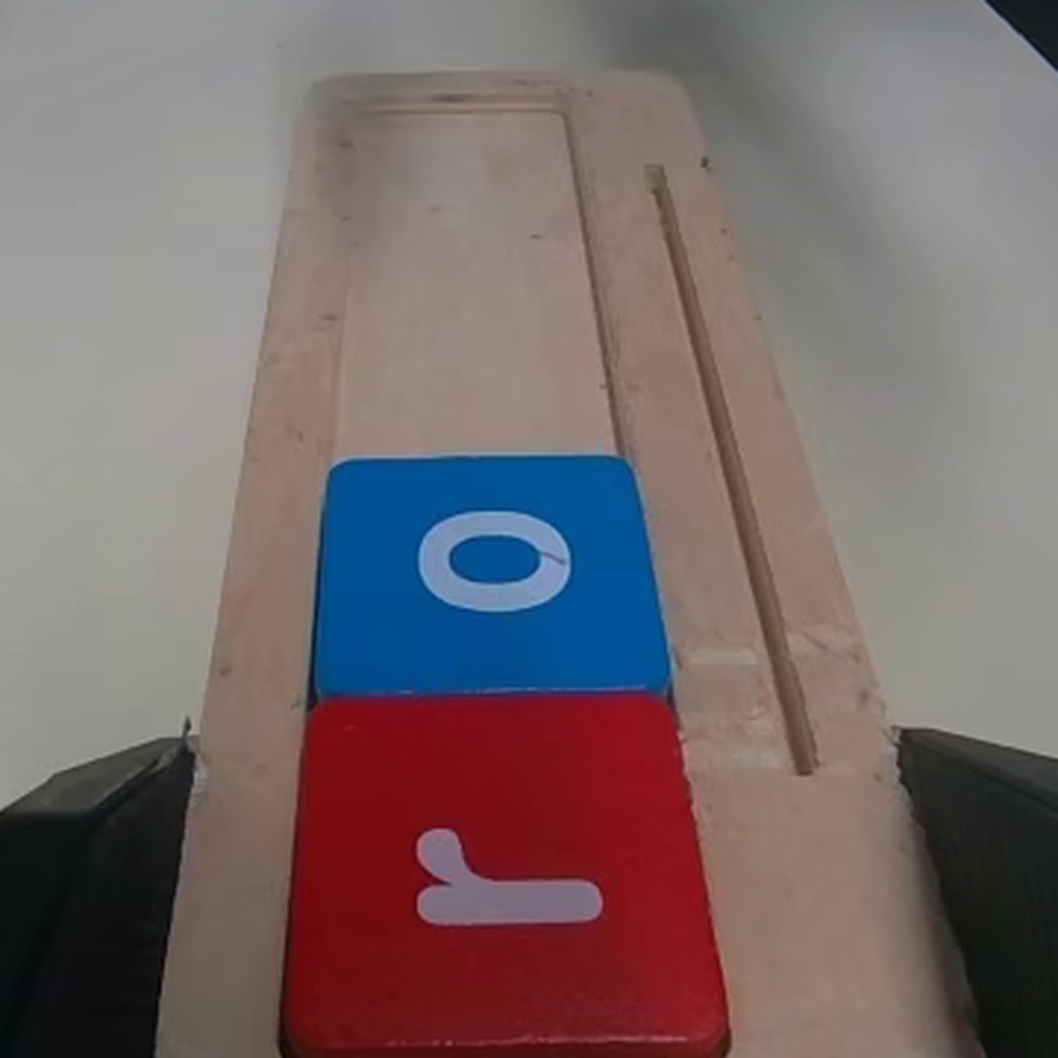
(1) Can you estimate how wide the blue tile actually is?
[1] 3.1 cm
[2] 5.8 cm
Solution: 1
